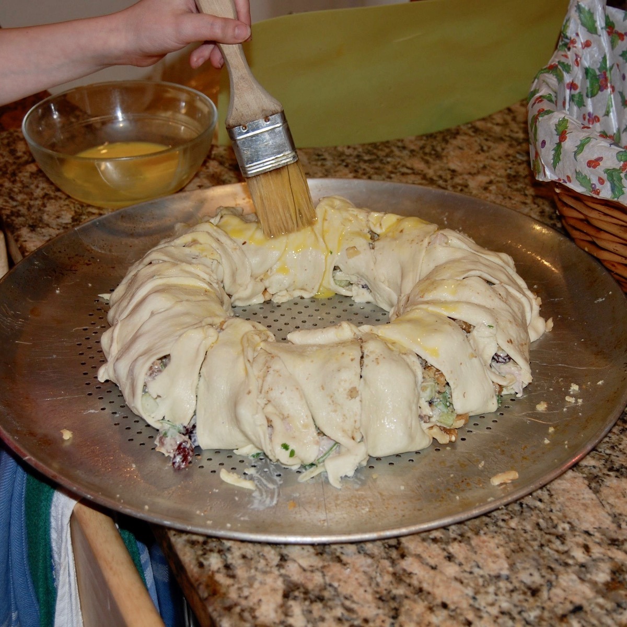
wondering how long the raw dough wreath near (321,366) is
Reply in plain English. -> around 26.8 cm
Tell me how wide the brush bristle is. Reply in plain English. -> My estimate is 3.9 cm.
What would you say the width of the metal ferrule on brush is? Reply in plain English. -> Approximately 3.9 cm.
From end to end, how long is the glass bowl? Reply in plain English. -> I make the glass bowl about 15.0 cm.
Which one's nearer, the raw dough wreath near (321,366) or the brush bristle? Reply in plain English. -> That would be the raw dough wreath.
